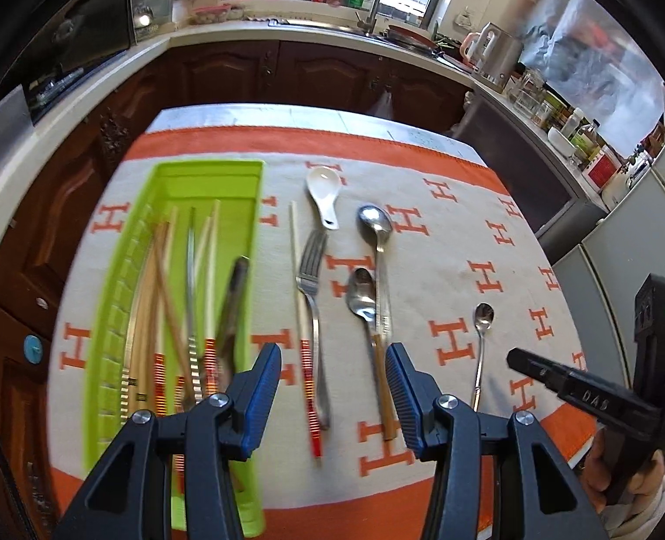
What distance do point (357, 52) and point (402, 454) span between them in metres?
0.986

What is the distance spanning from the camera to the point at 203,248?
225mm

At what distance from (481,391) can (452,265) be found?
0.475 feet

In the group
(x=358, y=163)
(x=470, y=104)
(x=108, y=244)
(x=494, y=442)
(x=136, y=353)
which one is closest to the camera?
(x=494, y=442)

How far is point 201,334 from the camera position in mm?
184

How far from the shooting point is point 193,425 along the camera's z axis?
0.198 ft

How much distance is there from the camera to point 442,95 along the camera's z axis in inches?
32.35

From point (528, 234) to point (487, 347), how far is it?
28.0cm

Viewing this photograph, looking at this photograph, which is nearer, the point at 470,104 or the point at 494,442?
the point at 494,442

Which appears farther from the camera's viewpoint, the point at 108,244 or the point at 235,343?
the point at 108,244

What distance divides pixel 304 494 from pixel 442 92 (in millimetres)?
1168

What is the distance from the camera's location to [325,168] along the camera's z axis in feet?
1.026

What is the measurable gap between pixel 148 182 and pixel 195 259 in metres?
0.092

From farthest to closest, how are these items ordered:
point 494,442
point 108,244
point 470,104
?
point 470,104 → point 108,244 → point 494,442

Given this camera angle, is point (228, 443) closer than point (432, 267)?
Yes

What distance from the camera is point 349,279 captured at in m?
0.241

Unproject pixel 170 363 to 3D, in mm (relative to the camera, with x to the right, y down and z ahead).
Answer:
(-122, 69, 167)

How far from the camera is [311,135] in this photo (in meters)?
0.369

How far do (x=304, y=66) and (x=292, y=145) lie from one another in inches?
23.39

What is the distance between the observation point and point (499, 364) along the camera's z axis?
0.764 ft

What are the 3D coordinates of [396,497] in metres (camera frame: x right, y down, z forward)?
(0.051, 0.176, 0.149)

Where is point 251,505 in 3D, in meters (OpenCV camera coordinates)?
(-0.048, 0.138, 0.107)

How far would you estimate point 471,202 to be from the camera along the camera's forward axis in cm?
37.6
